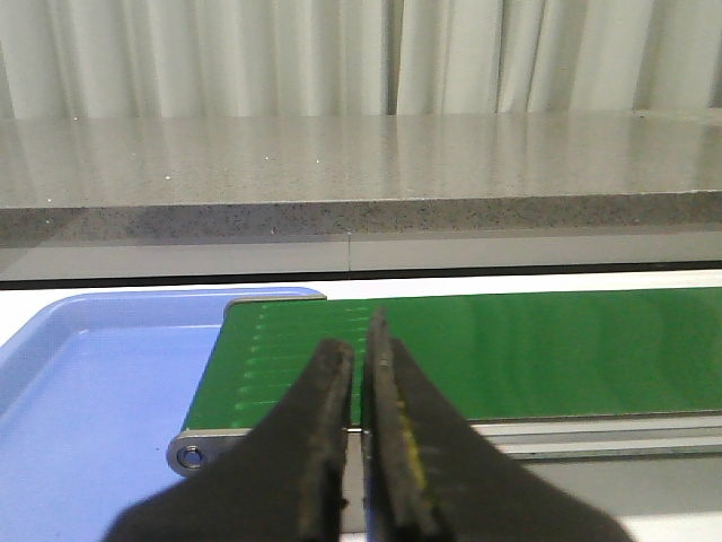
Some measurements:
Operator: Estimate, in the real 3D scene, the distance from the spot at (648, 304) to the spot at (353, 195).
Robot: Roughly 314 mm.
Operator: For this photo, is the spot at (648, 304) or the spot at (186, 80) closer to the camera?
Robot: The spot at (648, 304).
Operator: Which is closer to the camera if you compare the spot at (353, 195) and the spot at (355, 313)?
Robot: The spot at (355, 313).
